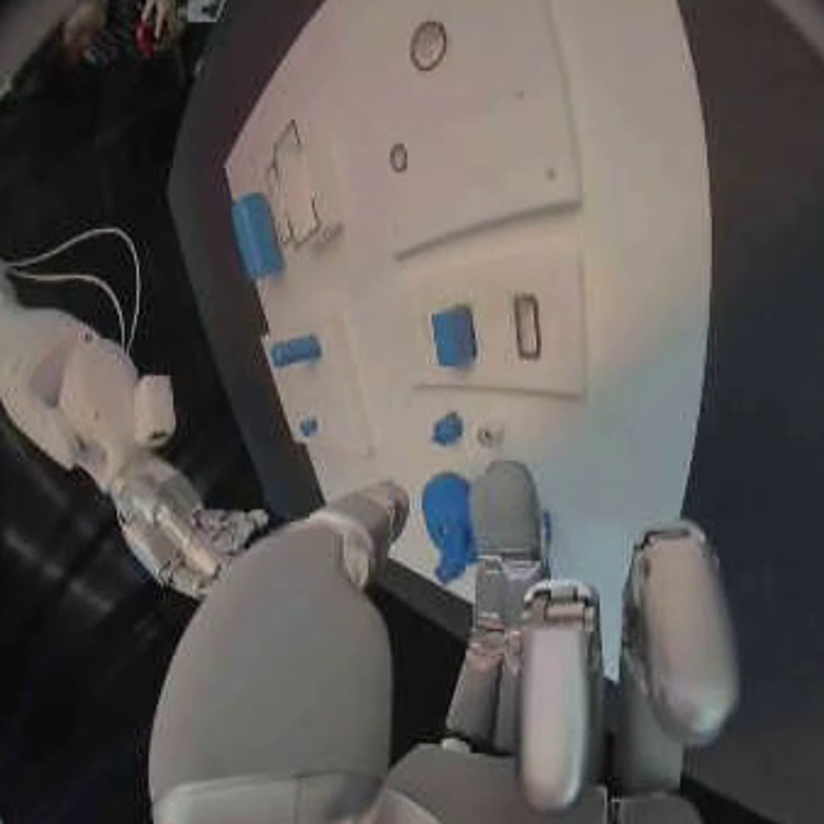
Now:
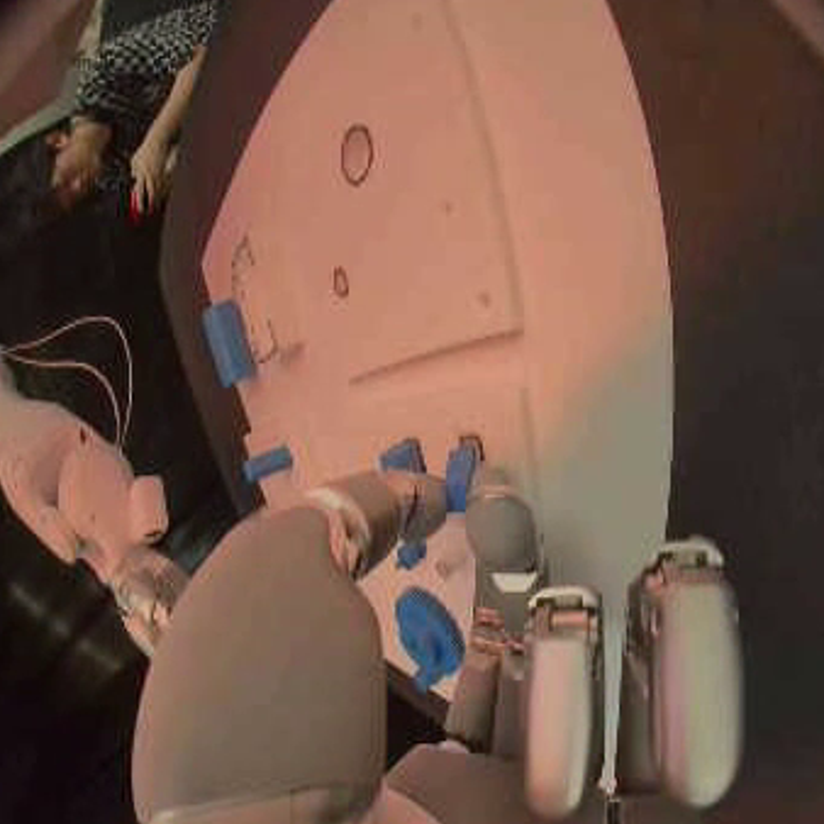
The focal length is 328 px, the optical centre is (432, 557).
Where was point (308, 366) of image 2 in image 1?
[349, 247]
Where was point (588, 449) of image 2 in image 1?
[637, 316]
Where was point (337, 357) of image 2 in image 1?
[386, 232]
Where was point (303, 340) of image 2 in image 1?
[346, 221]
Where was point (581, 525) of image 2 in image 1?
[626, 389]
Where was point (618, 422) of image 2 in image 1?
[665, 293]
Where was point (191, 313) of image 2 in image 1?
[208, 219]
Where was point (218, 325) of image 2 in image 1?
[247, 216]
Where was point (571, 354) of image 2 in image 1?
[626, 231]
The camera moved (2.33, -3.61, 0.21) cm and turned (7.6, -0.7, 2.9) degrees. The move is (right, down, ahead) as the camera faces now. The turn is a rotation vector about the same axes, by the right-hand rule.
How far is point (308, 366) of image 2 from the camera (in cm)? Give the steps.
Match in image 1: (349, 247)
Lens distortion: too large to triangulate
Depth ~ 20.2 cm
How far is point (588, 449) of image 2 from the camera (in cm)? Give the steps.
Match in image 1: (637, 316)
Lens distortion: too large to triangulate
Depth ~ 11.1 cm
